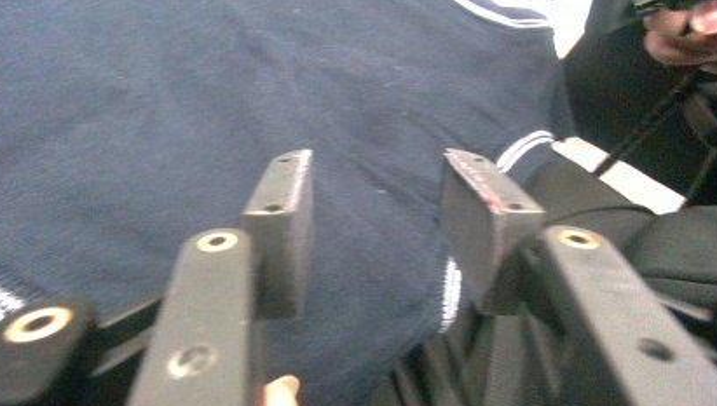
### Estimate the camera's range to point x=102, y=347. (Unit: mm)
62 mm

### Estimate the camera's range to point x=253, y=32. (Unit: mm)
246 mm

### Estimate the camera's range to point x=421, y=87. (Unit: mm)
247 mm

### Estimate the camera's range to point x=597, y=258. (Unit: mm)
67 mm

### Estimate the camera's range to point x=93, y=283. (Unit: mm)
134 mm

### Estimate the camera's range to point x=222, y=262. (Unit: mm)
69 mm

